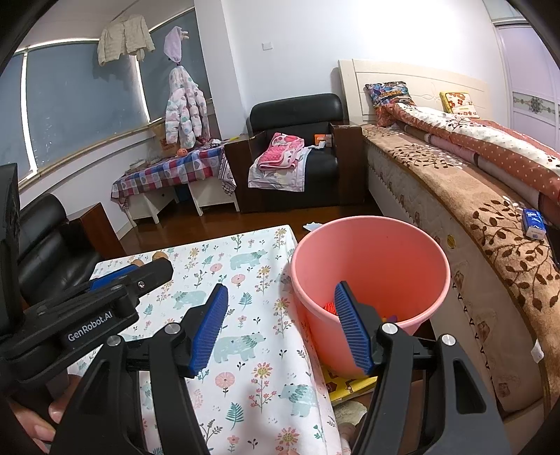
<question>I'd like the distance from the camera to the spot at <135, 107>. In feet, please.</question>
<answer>5.8</answer>
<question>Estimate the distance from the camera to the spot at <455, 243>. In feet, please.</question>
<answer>1.4</answer>
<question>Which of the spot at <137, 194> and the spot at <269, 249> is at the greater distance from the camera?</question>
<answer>spot at <137, 194></answer>
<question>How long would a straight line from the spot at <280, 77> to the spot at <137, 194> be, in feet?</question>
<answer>5.6</answer>
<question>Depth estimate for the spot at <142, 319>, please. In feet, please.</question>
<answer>0.9</answer>
